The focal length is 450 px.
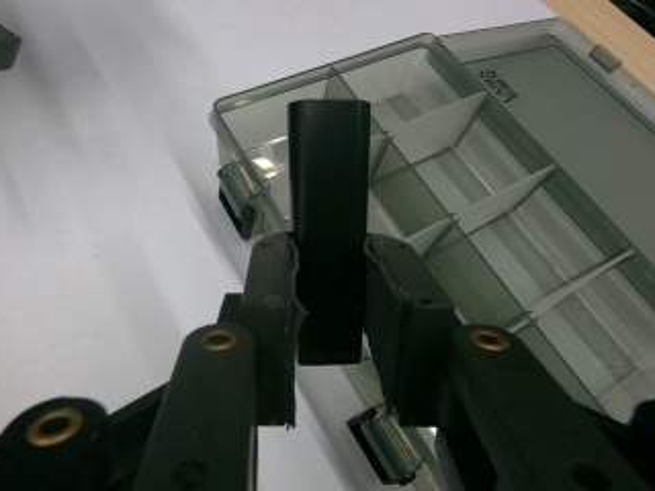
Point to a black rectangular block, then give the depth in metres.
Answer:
(328, 185), 0.092 metres

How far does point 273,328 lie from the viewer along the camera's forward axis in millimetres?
73

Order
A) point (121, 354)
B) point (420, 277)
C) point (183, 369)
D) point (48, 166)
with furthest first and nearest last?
point (48, 166)
point (121, 354)
point (420, 277)
point (183, 369)

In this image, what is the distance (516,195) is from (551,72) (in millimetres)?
131

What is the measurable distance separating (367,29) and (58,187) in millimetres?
216

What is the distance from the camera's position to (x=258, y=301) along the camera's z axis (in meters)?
0.074

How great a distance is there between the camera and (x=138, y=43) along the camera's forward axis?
0.846 feet

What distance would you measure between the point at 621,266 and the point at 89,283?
0.237 meters

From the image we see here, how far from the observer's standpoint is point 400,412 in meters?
0.079

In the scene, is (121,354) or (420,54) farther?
(420,54)

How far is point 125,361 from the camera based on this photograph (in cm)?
17.8

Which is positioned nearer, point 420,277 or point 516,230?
point 420,277

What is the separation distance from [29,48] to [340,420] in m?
0.263

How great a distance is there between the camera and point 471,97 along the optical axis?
8.76 inches

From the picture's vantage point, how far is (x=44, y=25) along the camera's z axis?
251 millimetres

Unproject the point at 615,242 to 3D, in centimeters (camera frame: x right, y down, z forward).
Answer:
(12.5, -0.1, 20.5)

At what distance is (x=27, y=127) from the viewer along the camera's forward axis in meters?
0.218

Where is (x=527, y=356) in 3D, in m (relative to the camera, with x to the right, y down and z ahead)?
(0.029, 0.017, 0.068)
